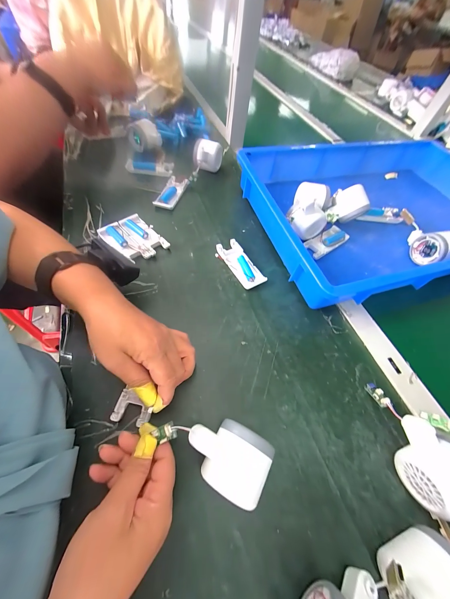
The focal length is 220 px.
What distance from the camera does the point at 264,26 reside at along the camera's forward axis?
1202 millimetres

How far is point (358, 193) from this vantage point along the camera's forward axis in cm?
40.2

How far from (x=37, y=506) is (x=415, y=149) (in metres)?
0.920

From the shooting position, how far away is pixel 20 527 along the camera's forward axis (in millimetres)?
164

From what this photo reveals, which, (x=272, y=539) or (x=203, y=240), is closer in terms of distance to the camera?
(x=272, y=539)

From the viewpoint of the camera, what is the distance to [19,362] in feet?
0.646

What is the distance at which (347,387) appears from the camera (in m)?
0.294

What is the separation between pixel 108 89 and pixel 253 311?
0.577 metres

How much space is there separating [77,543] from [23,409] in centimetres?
10.9

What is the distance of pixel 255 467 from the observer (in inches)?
7.85

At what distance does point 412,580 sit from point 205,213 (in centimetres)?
53.0

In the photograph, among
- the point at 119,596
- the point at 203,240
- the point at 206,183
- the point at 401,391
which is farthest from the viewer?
the point at 206,183

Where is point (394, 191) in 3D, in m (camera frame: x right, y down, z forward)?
(0.416, -0.264, 0.537)

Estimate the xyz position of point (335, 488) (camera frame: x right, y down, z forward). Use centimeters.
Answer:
(12.0, 20.5, 23.7)

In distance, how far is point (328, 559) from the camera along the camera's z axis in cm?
20.5

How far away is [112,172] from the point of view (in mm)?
500

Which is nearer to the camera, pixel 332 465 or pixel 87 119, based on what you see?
pixel 332 465

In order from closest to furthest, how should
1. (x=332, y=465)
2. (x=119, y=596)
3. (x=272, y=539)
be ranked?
(x=119, y=596) < (x=272, y=539) < (x=332, y=465)

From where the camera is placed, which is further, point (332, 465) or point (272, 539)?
point (332, 465)

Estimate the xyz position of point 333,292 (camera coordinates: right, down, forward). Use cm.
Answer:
(13.9, -0.9, 28.1)

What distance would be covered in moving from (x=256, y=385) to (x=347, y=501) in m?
0.146

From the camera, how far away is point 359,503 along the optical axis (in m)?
0.232

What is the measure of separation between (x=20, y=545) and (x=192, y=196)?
53.1 centimetres
